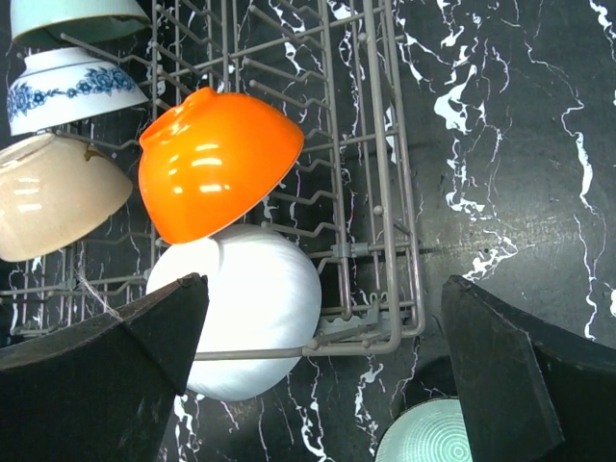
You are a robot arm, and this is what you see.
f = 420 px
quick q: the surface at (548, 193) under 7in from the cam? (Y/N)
N
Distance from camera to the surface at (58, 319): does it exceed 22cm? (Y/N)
Y
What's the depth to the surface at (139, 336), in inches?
4.0in
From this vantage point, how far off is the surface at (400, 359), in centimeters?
33.5cm
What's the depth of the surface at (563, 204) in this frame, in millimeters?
299mm
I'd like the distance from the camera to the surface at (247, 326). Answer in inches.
9.2in
